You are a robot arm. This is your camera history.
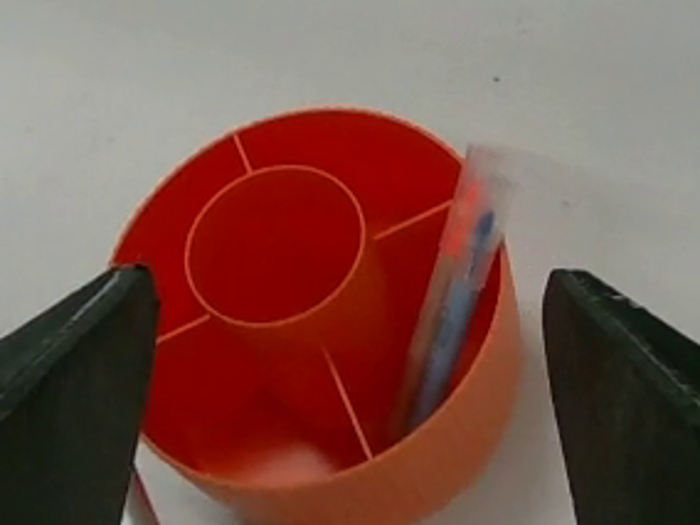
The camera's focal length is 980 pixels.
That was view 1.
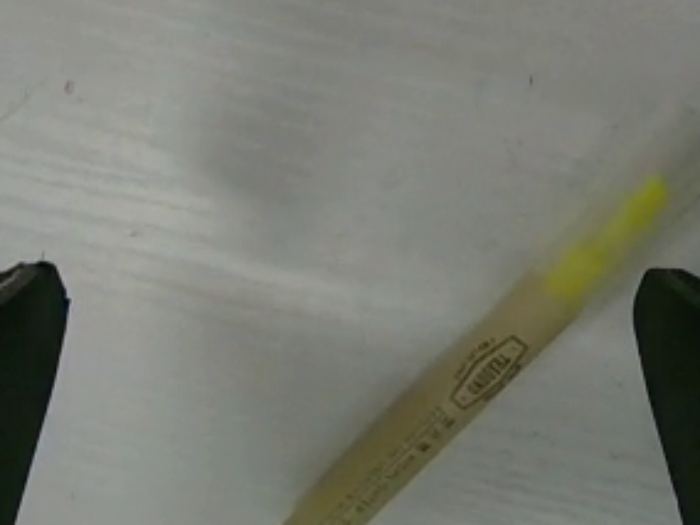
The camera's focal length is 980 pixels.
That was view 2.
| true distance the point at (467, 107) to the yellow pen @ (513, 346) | 0.044 m |
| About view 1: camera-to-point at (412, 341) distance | 0.356 m |
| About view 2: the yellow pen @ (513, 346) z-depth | 0.177 m |
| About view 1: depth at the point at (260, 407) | 0.399 m |
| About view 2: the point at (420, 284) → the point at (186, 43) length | 0.061 m |
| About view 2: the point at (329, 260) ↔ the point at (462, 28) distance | 0.049 m |
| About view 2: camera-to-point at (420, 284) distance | 0.179 m |
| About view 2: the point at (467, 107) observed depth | 0.165 m |
